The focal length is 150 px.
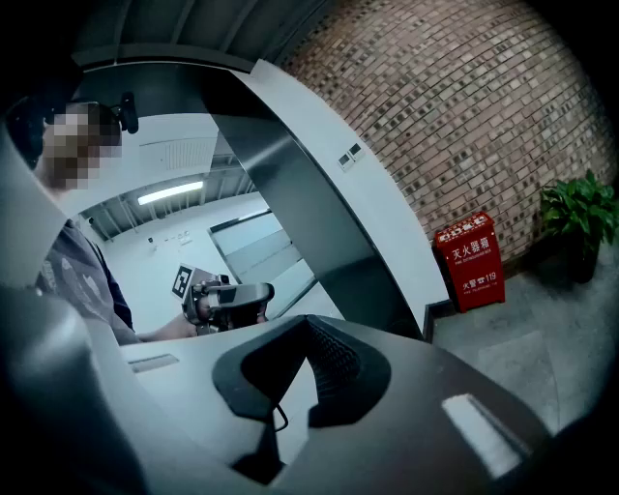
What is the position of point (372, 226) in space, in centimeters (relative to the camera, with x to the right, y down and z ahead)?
(42.8, -11.1, 91.6)

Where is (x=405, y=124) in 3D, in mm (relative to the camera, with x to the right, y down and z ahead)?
(634, -776, 683)

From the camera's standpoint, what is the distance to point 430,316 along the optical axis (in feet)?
2.680

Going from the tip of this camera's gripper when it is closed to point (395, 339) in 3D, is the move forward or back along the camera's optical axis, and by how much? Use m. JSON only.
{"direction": "back", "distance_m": 0.041}

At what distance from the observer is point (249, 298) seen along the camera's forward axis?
192mm

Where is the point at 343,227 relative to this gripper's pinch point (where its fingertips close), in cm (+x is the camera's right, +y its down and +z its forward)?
(17.7, -12.8, 57.4)

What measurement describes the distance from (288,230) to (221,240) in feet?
9.533

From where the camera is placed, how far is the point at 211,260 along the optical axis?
2.789 m

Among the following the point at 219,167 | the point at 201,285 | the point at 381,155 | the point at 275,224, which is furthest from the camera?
the point at 275,224

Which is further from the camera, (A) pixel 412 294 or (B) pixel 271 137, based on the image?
(A) pixel 412 294

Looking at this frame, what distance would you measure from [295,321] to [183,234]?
3.708 metres

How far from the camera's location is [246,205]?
3.961 meters

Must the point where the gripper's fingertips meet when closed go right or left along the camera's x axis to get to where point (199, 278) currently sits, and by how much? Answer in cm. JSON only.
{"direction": "left", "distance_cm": 17.8}

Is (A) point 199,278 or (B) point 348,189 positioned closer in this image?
(A) point 199,278

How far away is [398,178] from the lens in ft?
2.829

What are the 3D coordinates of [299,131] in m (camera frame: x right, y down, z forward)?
(-0.052, -0.666, 0.747)

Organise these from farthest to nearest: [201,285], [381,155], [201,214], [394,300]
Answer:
[201,214] → [381,155] → [394,300] → [201,285]

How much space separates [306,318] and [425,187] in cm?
111.7

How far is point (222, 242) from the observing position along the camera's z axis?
123.05 inches

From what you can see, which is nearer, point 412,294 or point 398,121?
point 398,121

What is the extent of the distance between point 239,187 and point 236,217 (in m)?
0.863

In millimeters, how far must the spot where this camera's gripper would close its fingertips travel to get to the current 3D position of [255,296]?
113

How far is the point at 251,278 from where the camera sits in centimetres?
316.3

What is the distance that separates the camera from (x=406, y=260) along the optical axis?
88.0cm

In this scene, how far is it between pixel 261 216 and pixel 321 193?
12.319 ft

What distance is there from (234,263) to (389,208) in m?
3.204

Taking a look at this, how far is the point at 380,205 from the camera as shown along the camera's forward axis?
2.812 ft
